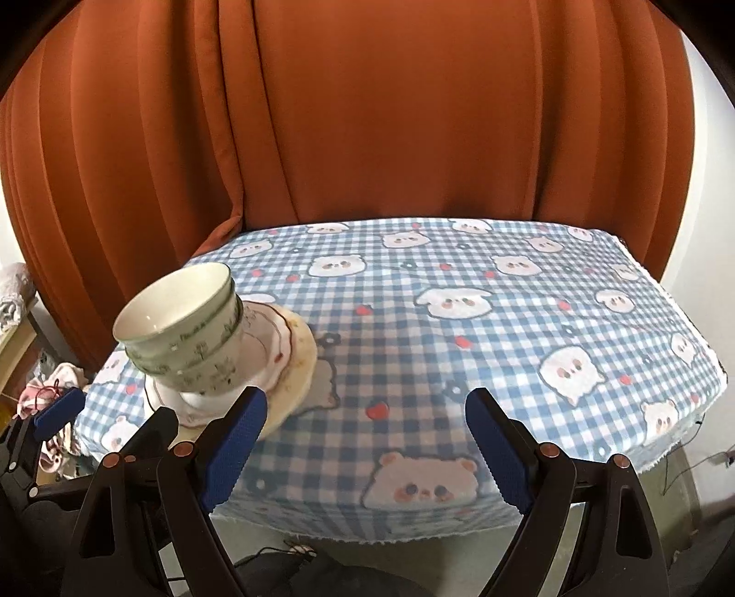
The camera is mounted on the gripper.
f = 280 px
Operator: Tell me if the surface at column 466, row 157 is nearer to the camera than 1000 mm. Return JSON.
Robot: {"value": true}
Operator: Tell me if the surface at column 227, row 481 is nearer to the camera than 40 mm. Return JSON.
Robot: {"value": false}
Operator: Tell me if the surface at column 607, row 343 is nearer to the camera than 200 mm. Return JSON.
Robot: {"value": false}
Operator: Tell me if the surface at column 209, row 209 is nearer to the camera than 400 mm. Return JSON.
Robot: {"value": false}
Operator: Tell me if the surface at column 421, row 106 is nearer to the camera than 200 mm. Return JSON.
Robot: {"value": false}
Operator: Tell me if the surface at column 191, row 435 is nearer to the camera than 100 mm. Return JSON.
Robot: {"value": false}
